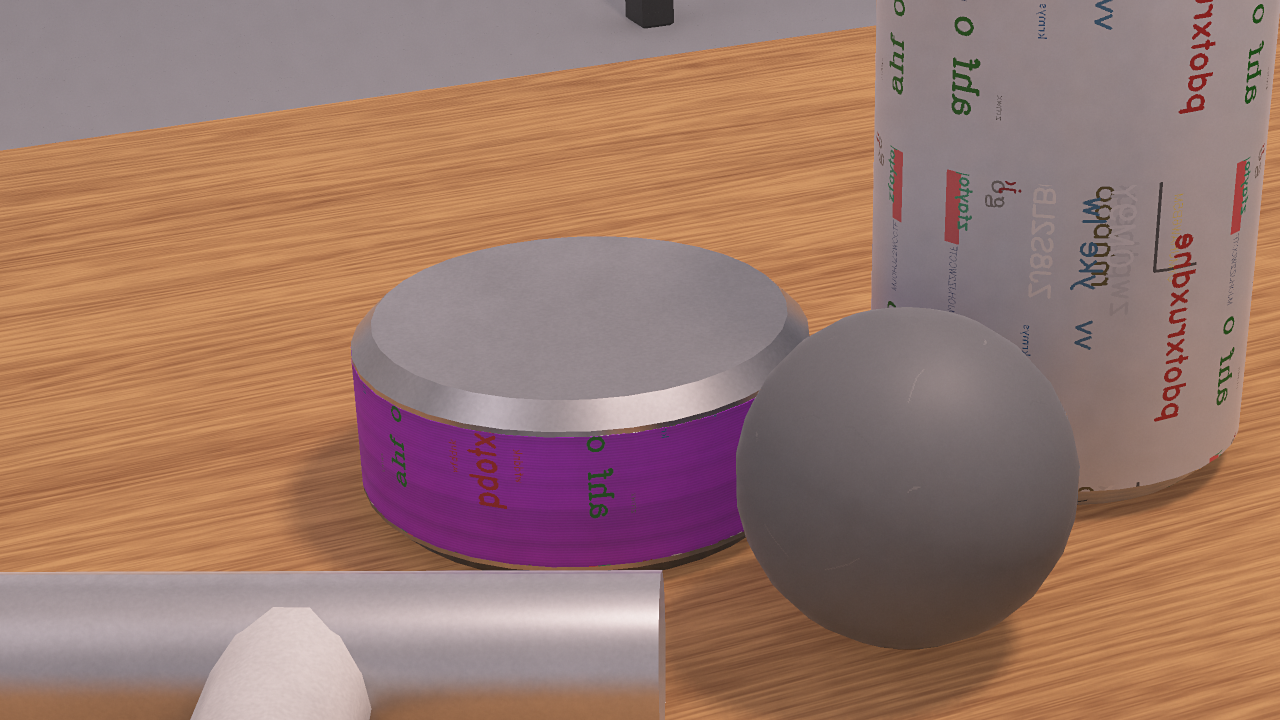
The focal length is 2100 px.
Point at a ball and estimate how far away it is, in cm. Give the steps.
Position in the image: (907, 477)
Opposite edges: (736, 478), (1078, 478)
Size in the image = 1078 - 736 = 342 px
Physical size: about 5.3 cm
Distance from the camera = focal length * physical size / size in the image = 2100 * 5.3 / 342 = 32.5 cm
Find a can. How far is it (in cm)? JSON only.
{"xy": [567, 401], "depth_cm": 35.4}
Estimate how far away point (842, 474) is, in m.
0.317
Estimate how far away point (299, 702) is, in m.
0.293
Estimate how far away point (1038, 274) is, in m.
0.365
